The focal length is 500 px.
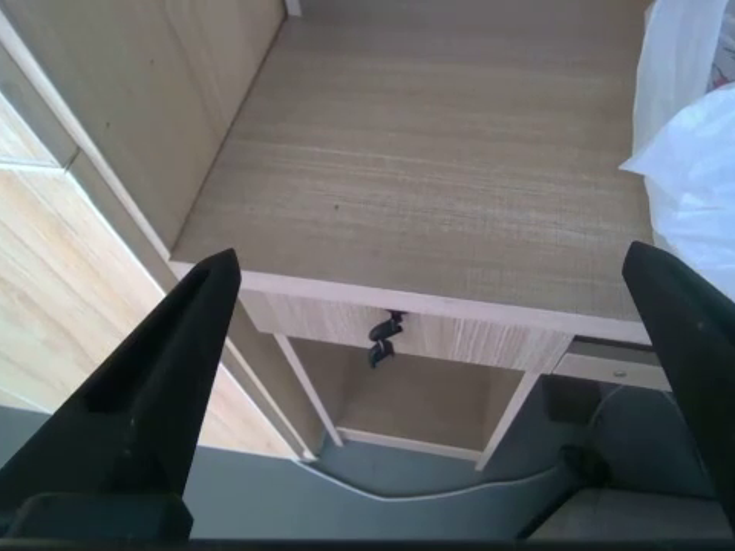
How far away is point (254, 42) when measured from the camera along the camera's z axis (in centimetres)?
46.7

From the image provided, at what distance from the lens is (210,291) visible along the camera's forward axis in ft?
0.364

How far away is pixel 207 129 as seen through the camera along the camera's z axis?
1.344 ft

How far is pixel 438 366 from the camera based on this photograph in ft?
3.032

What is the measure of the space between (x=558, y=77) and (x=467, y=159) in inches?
5.43

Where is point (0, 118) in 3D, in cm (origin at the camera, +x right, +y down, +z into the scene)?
(-18.4, -7.9, 25.6)

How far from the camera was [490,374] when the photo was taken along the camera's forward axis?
0.892m

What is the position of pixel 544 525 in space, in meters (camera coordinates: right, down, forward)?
(0.316, 0.448, 0.875)

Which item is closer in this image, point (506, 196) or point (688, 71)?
point (688, 71)

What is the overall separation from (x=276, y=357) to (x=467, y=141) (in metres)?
0.358

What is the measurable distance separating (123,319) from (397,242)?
259 mm

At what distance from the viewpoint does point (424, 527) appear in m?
0.900

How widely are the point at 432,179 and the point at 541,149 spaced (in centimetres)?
9.8

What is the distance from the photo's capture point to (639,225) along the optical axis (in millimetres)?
372

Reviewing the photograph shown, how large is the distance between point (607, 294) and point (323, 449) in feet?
2.491

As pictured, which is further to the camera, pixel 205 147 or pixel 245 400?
pixel 245 400

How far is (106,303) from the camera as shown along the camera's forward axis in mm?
427

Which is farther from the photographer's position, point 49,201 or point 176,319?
point 49,201

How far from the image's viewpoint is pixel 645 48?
352 millimetres

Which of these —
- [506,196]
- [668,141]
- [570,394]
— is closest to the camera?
[668,141]

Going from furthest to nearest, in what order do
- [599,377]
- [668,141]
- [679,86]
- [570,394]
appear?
1. [570,394]
2. [599,377]
3. [679,86]
4. [668,141]

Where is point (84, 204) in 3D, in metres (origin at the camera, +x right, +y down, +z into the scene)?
(-0.172, -0.043, 0.309)

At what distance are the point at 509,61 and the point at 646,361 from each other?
0.990ft
